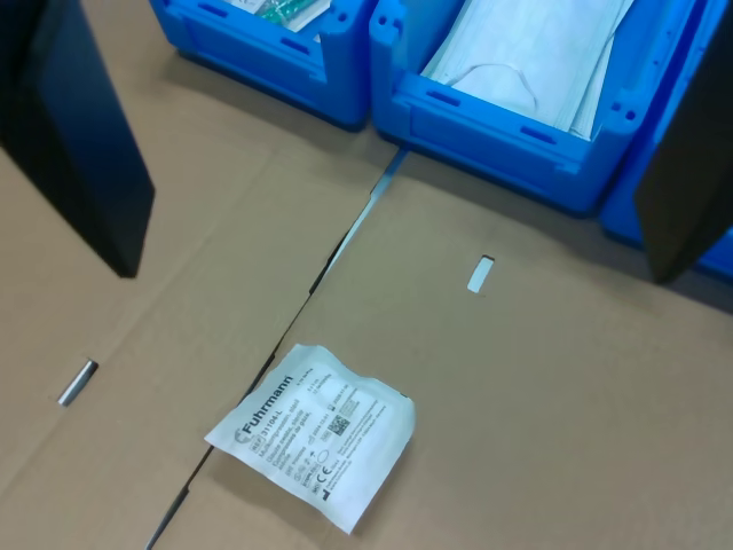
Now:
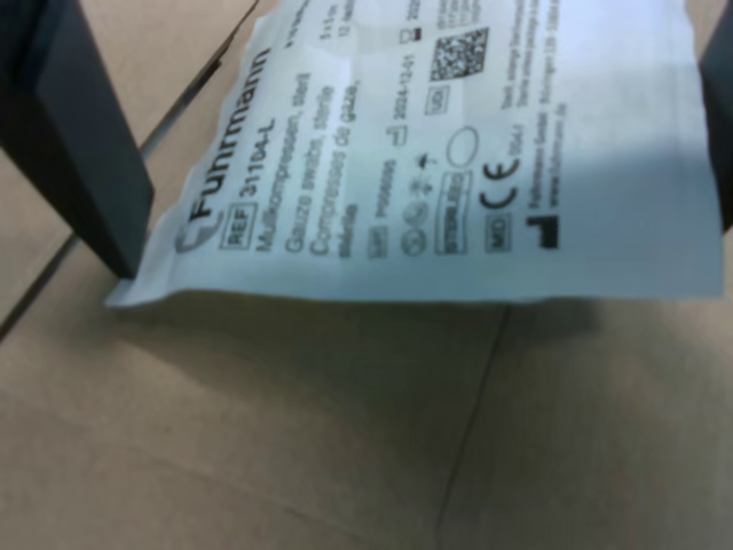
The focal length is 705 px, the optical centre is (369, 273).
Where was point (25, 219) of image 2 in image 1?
[205, 427]
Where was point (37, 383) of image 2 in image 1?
[209, 489]
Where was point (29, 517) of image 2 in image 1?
[207, 532]
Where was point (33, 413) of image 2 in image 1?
[208, 499]
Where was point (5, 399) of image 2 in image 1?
[200, 494]
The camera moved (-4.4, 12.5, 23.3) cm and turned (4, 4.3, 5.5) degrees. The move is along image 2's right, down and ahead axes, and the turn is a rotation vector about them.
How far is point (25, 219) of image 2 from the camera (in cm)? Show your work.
Match in image 1: (205, 427)
Lens distortion: small
Without the rotation = (205, 427) rotated by (-4, -4.3, -5.5) degrees = (163, 501)
Shift in y = 501 - 219 = 282 px
Pixels from centre = 501 - 273 = 228 px
Depth = (focal length × move down - pixels from centre × move ahead) / shift = (705 × 12.5 - 228 × 23.3) / 282 = (8812.5 - 5312.4) / 282 = 3500.1 / 282 = 12.4 cm
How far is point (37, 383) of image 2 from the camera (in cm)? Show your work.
Match in image 1: (209, 489)
Lens distortion: small
Without the rotation = (209, 489) rotated by (-4, -4.3, -5.5) degrees = (173, 567)
Shift in y = 567 - 383 = 184 px
Pixels from centre = 567 - 273 = 294 px
Depth = (focal length × move down - pixels from centre × move ahead) / shift = (705 × 12.5 - 294 × 23.3) / 184 = (8812.5 - 6850.2) / 184 = 1962.3 / 184 = 10.7 cm
